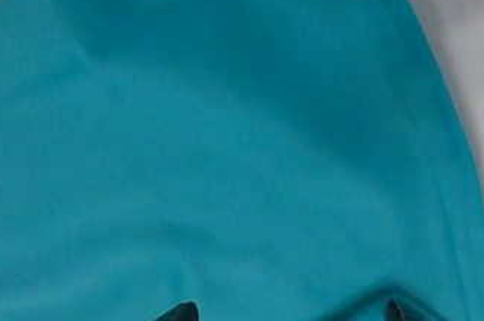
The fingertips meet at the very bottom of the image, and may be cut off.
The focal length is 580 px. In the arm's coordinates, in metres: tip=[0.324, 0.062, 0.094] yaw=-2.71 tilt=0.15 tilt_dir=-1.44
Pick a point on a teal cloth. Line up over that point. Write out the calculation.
Teal cloth: pixel (201, 111)
Spot straight below the gripper: (287, 153)
Gap right in the picture: about -0.028 m
Gap up in the picture: about 0.018 m
Picture right, in the arm's axes = (cos(yaw), sin(yaw)) = (cos(-2.71), sin(-2.71)) = (-0.908, -0.418)
Picture up, in the arm's axes = (-sin(yaw), cos(yaw)) = (0.418, -0.908)
Move = gap right * picture right + gap up * picture up = -0.028 * (-0.908, -0.418) + 0.018 * (0.418, -0.908) = (0.033, -0.005) m
New position = tip + move = (0.324, 0.062) + (0.033, -0.005) = (0.357, 0.057) m
Length of the move = sqrt(0.033^2 + (-0.005)^2) = 0.033 m
Already lined up (within 0.02 m)? 0.033 >= 0.02, so no
